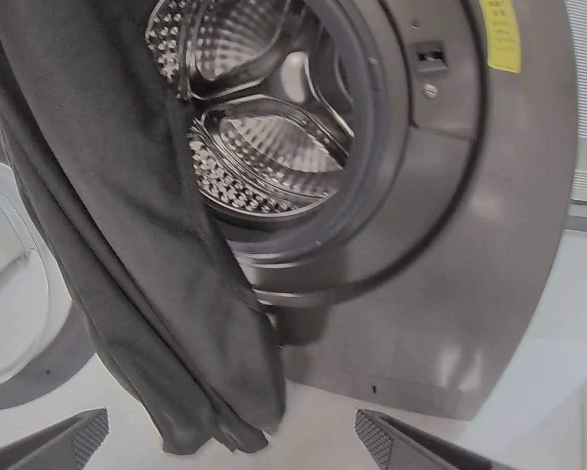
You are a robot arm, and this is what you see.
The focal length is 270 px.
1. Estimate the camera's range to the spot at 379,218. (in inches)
9.2 inches
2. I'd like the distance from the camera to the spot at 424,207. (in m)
0.210 meters
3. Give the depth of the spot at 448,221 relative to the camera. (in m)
0.205 meters
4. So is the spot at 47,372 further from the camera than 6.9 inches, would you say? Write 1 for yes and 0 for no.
1
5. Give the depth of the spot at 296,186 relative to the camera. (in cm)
56.7 centimeters
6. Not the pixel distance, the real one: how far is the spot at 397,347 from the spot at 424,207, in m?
0.181 meters
